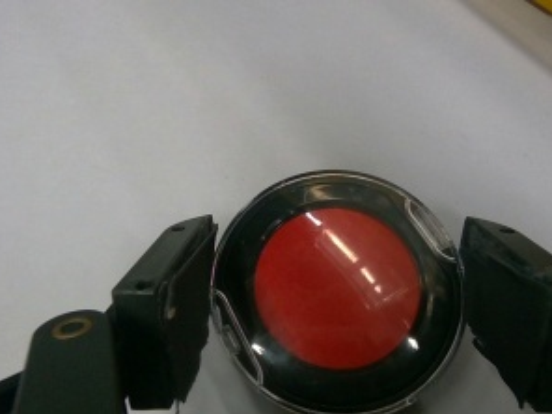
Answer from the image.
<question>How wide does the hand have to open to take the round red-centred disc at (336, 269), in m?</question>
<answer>0.033 m</answer>
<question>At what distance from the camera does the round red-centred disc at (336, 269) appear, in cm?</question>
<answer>8.3 cm</answer>
